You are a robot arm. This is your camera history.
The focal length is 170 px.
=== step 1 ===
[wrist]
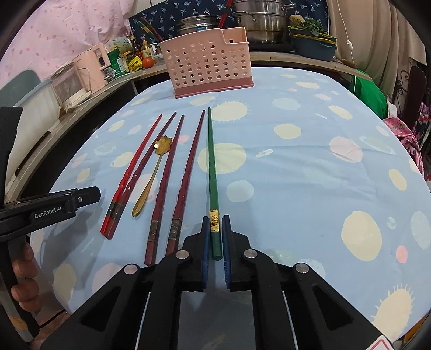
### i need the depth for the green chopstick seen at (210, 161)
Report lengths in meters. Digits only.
0.172

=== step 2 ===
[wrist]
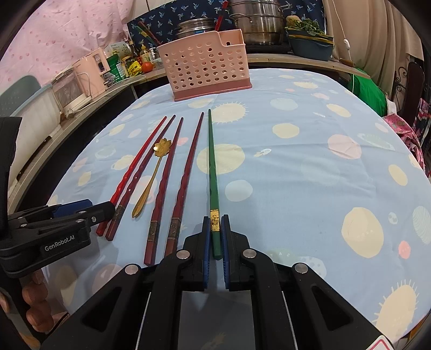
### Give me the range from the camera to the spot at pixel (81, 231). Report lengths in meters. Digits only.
0.086

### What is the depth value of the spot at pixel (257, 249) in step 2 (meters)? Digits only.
0.107

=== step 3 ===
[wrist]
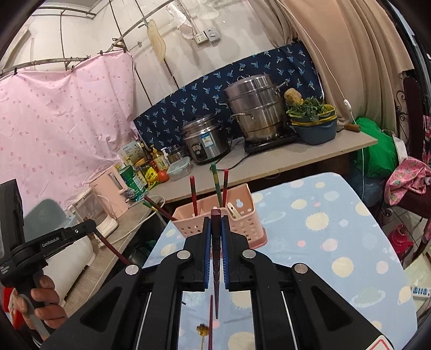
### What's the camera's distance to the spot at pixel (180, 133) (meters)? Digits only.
1.255

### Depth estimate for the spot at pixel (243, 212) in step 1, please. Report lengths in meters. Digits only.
0.132

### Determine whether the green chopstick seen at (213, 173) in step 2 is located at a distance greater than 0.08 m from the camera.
Yep.

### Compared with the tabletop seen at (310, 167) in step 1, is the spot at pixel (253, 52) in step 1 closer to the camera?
Nope.

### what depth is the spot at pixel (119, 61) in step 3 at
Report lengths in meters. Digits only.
0.925

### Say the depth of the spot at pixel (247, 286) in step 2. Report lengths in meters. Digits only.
0.063

